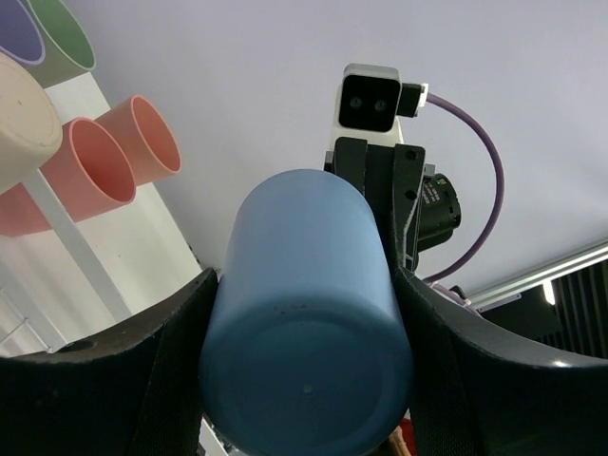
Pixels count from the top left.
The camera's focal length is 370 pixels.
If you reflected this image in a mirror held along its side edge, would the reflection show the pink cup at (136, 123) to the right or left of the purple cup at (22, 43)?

left

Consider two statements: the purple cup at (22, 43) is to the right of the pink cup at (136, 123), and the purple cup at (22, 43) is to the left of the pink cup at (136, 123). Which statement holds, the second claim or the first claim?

the second claim

